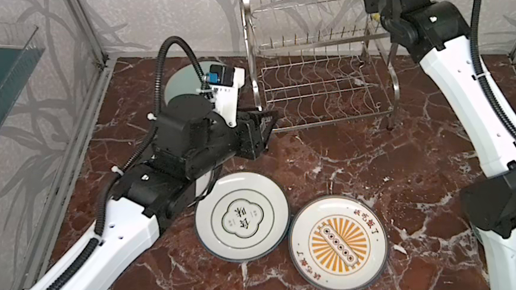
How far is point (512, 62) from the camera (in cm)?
126.1
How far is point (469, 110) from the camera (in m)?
0.57
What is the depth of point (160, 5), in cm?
115.4
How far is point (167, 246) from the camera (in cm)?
89.2
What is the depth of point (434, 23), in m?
0.59
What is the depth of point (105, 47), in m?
1.25
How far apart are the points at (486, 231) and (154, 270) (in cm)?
62.1
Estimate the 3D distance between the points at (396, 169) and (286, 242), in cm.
31.2
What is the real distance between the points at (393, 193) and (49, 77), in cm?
84.9
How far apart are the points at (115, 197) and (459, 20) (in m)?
0.50
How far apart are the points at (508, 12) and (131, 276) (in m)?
1.12
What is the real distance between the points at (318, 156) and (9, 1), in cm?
73.6
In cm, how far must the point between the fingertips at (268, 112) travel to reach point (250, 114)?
8.4
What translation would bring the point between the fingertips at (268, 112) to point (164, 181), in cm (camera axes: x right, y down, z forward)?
-12.2, 7.8, -20.0
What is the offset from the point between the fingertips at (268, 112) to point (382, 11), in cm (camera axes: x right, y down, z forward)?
17.6, -15.6, -10.0
